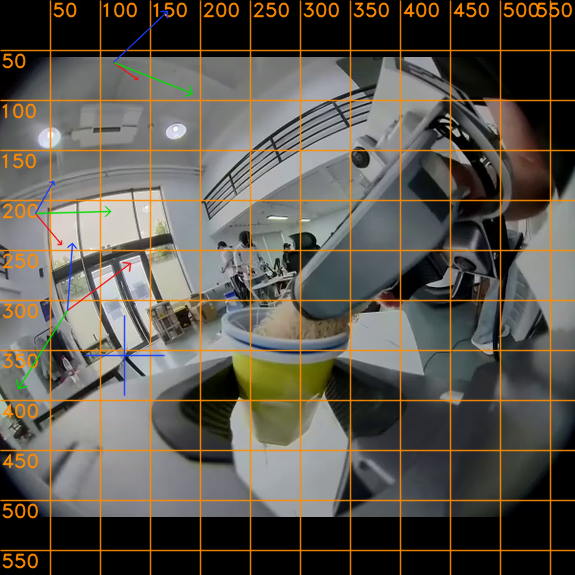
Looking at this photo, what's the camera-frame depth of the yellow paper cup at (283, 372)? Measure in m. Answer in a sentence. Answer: In camera coordinates, the yellow paper cup at (283, 372) has a depth of 0.06 meters.
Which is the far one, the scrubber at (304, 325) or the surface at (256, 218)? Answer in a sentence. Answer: Between the scrubber at (304, 325) and the surface at (256, 218), the greater distance from the camera belongs to the surface at (256, 218).
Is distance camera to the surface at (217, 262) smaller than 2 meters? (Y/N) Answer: N
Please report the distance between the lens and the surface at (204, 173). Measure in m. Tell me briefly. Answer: The depth of the surface at (204, 173) is 3.62 meters.
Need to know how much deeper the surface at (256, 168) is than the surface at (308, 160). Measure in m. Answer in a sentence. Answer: In this image, the surface at (256, 168) is behind the surface at (308, 160) by roughly 0.64 meters.
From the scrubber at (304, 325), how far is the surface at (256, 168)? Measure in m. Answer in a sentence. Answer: The 3D distance between the scrubber at (304, 325) and the surface at (256, 168) comes to 4.12 meters.
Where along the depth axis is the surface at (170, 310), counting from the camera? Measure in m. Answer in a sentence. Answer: In this image, the depth of the surface at (170, 310) is roughly 2.70 meters.
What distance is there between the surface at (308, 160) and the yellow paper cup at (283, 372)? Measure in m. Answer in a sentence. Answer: Measured point to point, the surface at (308, 160) and the yellow paper cup at (283, 372) are 3.32 meters apart.
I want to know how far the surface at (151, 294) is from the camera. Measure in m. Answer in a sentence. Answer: The distance between the camera and the surface at (151, 294) comes out to 2.87 meters.
